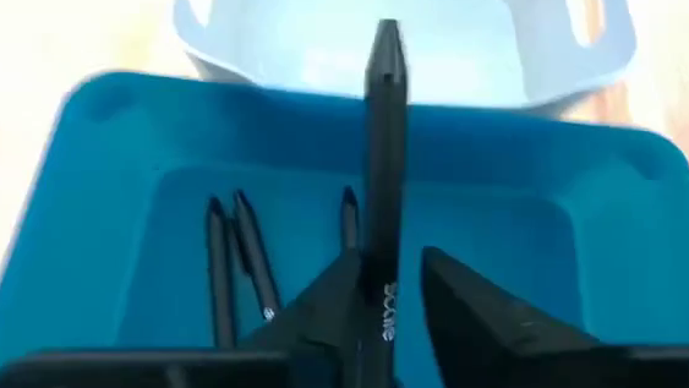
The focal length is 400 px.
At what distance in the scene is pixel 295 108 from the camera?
6.69 inches

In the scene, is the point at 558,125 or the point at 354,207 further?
the point at 354,207

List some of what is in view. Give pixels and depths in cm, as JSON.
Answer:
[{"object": "black pen", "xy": [384, 146], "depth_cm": 8.6}, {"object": "blue tray", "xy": [98, 195], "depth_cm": 17.1}, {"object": "barrel", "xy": [384, 323], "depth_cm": 9.4}]

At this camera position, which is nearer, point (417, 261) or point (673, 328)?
point (673, 328)

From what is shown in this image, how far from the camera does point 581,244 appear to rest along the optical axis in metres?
0.215

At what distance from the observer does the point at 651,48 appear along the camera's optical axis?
272 mm

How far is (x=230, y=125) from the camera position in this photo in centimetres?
18.6

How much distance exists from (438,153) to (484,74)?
9.1 cm

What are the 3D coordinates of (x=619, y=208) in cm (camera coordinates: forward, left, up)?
(18.9, -13.6, -0.7)

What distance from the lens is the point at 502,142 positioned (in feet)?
0.597

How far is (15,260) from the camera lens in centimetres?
13.5

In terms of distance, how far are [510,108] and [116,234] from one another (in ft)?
0.607

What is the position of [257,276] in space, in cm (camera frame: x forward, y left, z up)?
(19.9, 4.3, -4.1)

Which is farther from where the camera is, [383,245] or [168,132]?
[168,132]

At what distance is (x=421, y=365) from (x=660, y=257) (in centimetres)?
11.6

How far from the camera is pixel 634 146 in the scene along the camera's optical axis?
17.1 centimetres

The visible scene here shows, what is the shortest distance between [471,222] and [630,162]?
80 mm

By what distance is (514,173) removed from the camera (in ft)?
0.679
